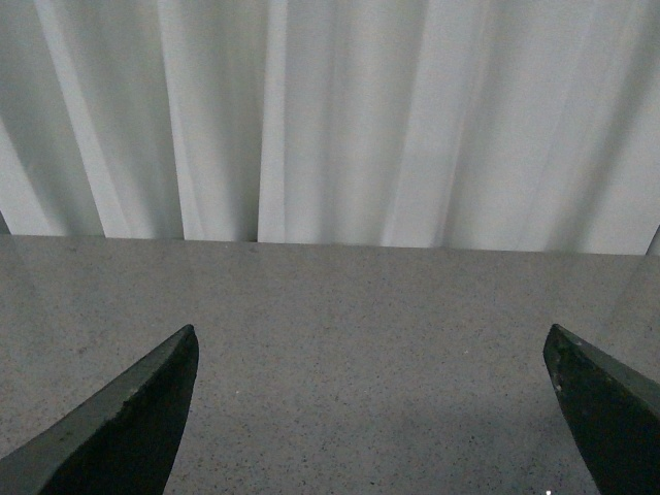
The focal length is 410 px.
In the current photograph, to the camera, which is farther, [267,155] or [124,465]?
[267,155]

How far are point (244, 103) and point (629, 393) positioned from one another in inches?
22.73

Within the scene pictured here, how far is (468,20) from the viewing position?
19.47 inches

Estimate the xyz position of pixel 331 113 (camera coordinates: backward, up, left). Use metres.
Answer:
(-0.565, 0.192, -0.003)

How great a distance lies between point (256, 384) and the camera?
1.393 ft

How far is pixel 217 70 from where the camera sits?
527mm

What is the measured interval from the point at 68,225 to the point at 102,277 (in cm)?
17.0

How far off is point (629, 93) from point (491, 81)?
0.196m

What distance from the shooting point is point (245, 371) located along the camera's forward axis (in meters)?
0.439

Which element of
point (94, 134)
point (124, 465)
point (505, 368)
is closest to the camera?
point (124, 465)

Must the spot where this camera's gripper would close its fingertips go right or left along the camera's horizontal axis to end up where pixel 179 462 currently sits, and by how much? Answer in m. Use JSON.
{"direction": "left", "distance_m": 0.138}

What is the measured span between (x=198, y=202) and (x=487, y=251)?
1.518ft

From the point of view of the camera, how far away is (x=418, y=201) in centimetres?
63.1

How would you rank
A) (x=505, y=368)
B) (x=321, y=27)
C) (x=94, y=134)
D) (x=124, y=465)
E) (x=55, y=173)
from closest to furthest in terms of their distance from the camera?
(x=124, y=465) → (x=505, y=368) → (x=321, y=27) → (x=94, y=134) → (x=55, y=173)

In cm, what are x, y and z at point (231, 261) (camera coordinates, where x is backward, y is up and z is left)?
(-62.7, -1.2, 14.9)

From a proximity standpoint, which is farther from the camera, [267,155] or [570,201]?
[570,201]

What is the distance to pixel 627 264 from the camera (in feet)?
2.124

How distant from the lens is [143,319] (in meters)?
0.507

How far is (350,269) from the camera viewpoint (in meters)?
0.614

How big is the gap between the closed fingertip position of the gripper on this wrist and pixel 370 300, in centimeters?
45.2

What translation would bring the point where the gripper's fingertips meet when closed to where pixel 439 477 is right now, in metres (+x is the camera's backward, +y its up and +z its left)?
(-0.242, -0.168, -0.084)

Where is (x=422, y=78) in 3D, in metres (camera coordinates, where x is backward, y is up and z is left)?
(-0.532, 0.227, -0.120)

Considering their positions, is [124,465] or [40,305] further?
[40,305]

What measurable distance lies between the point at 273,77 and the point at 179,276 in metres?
0.301

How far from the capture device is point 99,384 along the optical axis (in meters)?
0.419

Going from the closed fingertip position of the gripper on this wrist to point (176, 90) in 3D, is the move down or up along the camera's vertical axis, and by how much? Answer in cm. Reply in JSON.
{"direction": "up", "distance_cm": 22.6}

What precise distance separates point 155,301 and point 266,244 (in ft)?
0.655
